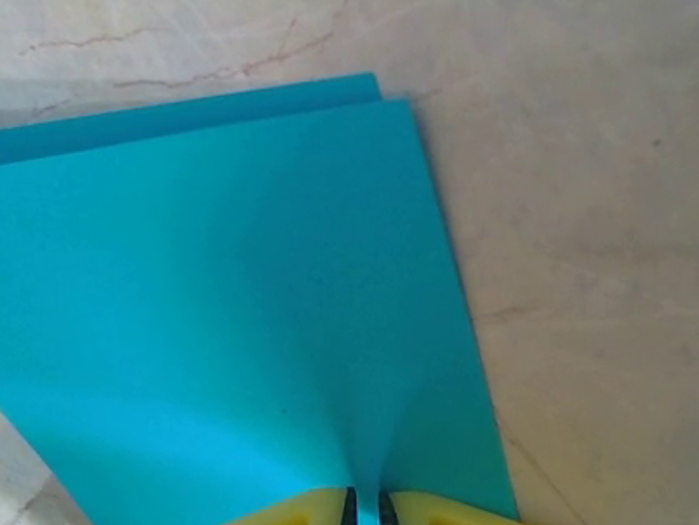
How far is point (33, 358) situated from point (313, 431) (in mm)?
53

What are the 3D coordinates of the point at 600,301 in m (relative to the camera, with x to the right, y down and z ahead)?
(0.021, 0.003, 0.057)

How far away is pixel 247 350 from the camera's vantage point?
84 mm

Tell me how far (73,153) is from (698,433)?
0.07m

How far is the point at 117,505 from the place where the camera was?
0.14 m

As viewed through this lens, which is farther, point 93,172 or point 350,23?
point 93,172

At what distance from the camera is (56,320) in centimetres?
10.1

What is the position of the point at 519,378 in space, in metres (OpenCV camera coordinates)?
(0.017, 0.011, 0.067)

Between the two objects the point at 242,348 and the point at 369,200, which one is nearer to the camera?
the point at 369,200

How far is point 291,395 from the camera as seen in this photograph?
0.09 m

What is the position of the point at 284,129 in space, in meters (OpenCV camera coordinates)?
(-0.006, -0.012, 0.062)

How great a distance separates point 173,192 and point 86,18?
0.02m

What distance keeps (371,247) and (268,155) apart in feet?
0.04

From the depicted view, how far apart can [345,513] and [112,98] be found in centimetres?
5.5

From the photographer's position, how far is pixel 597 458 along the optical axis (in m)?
0.07

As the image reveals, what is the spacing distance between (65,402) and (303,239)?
7.0 centimetres

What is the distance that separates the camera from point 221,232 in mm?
74

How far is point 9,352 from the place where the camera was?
0.11m

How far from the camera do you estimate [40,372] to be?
0.11 metres

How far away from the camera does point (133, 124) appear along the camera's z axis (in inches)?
2.89
